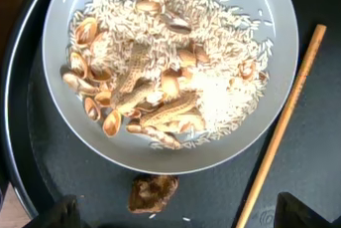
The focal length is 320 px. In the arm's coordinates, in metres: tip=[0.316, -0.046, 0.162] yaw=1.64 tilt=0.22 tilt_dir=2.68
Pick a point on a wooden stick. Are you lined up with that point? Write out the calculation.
Wooden stick: at (279, 135)
Where the gripper would land: (156, 91)
Offset right in the picture ≈ 0.106 m
Offset up in the picture ≈ -0.047 m
Picture right, in the arm's axes = (cos(yaw), sin(yaw)) = (cos(1.64), sin(1.64)) = (-0.069, 0.998)
Picture up, in the arm's axes = (-sin(yaw), cos(yaw)) = (-0.998, -0.069)
Move = offset right × picture right + offset up × picture up = 0.106 × (-0.069, 0.998) + (-0.047) × (-0.998, -0.069) = (0.040, 0.109) m
Goal = tip + move = (0.316, -0.046) + (0.040, 0.109) = (0.356, 0.063) m
Length of the move = √(0.040² + 0.109²) = 0.116 m
Lined up (within 0.02 m)? 0.116 ≥ 0.02, so no
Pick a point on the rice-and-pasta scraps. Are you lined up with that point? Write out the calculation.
Rice-and-pasta scraps: at (159, 76)
Where the gripper would land: (156, 91)
Offset right in the picture ≈ 0.002 m
Offset up in the picture ≈ 0.012 m
Picture right, in the arm's axes = (cos(yaw), sin(yaw)) = (cos(1.64), sin(1.64)) = (-0.069, 0.998)
Picture up, in the arm's axes = (-sin(yaw), cos(yaw)) = (-0.998, -0.069)
Move = offset right × picture right + offset up × picture up = 0.002 × (-0.069, 0.998) + 0.012 × (-0.998, -0.069) = (-0.012, 0.001) m
Goal = tip + move = (0.316, -0.046) + (-0.012, 0.001) = (0.304, -0.045) m
Length of the move = √((-0.012)² + 0.001²) = 0.012 m
Lined up (within 0.02 m)? 0.012 < 0.02, so yes
